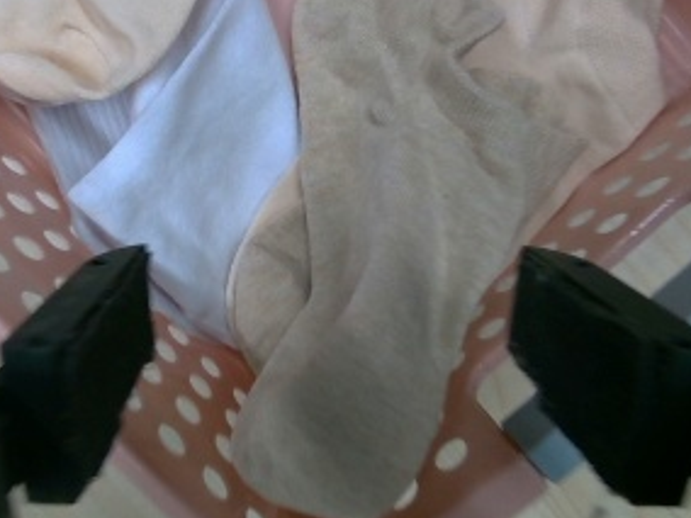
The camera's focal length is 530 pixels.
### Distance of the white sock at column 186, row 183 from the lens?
0.156 metres

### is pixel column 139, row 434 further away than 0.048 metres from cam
yes

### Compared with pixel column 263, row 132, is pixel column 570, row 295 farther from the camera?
no

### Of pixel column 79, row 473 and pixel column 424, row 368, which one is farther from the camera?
pixel column 424, row 368

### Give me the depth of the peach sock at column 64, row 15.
0.149 metres

